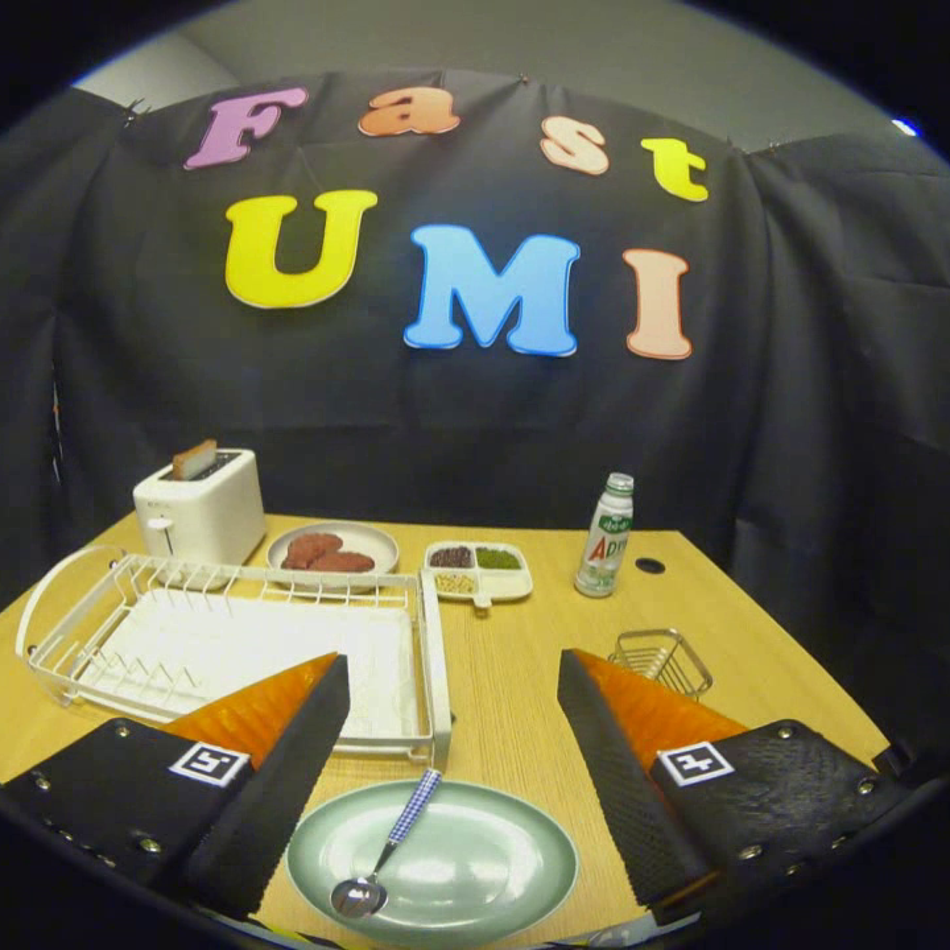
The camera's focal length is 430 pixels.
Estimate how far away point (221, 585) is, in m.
0.51
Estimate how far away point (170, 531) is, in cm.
46.0
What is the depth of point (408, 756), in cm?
30.7
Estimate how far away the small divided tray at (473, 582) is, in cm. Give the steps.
Real size: about 14.7 cm
Opposite edges: (430, 573), (529, 573)
Size in the image = 529 - 430 = 99 px
Distance from the camera = focal length * real size / size in the image = 430 * 14.7 / 99 = 63.8 cm
